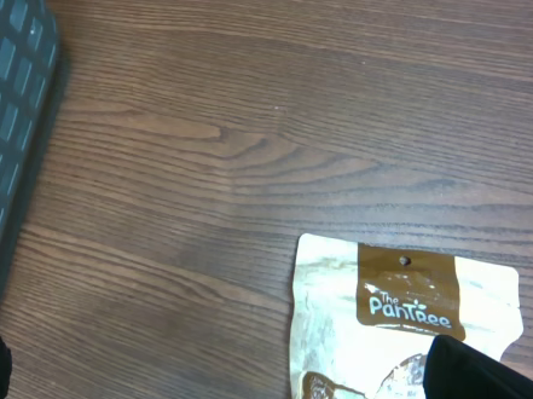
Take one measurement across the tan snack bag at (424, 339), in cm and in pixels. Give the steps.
Actual size ≈ 14.6 cm
Edge pixels: (292, 334), (509, 343)
Apparent size = sqrt((509 - 292)^2 + (343 - 334)^2) = 217 px
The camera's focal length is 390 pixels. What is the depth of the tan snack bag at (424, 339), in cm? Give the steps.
Depth = focal length * actual size / apparent size = 390 * 14.6 / 217 = 26.2 cm
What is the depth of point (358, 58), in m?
0.330
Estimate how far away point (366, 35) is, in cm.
33.3
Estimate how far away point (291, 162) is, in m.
0.321
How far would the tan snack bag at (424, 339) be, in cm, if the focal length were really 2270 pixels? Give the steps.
Depth = focal length * actual size / apparent size = 2270 * 14.6 / 217 = 152.7 cm
